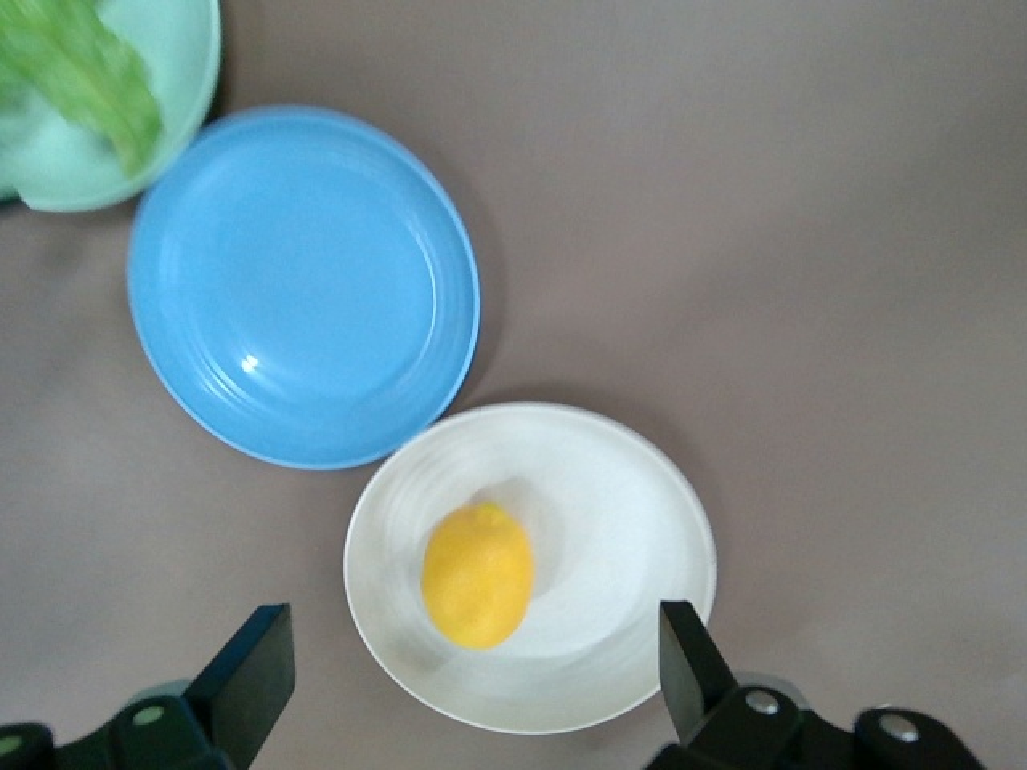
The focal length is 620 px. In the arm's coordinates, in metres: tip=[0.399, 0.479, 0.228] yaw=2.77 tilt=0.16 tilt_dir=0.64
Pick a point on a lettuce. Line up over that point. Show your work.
Lettuce: at (58, 48)
Spot straight below the gripper: (523, 407)
Gap right in the image ≈ -0.248 m
Gap up in the image ≈ 0.195 m
Image right, in the arm's axes = (cos(yaw), sin(yaw)) = (cos(2.77), sin(2.77)) = (-0.932, 0.363)
Image up, in the arm's axes = (-sin(yaw), cos(yaw)) = (-0.363, -0.932)
Move = gap right × image right + gap up × image up = -0.248 × (-0.932, 0.363) + 0.195 × (-0.363, -0.932) = (0.160, -0.272) m
Goal = tip + move = (0.399, 0.479) + (0.160, -0.272) = (0.559, 0.207) m
Length of the move = √(0.160² + (-0.272)²) = 0.316 m
Lined up before the move (within 0.02 m)? 0.316 ≥ 0.02, so no
